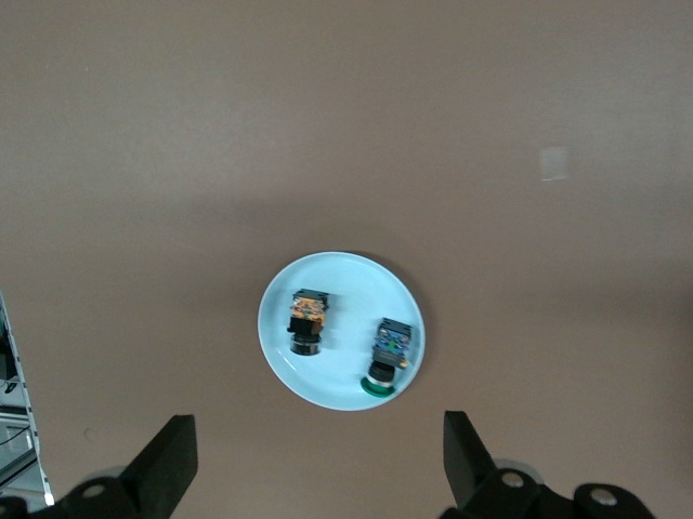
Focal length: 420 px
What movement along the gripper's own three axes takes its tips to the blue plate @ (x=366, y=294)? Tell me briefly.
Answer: That's 2.8 cm to the right, 0.4 cm up and 29.1 cm forward.
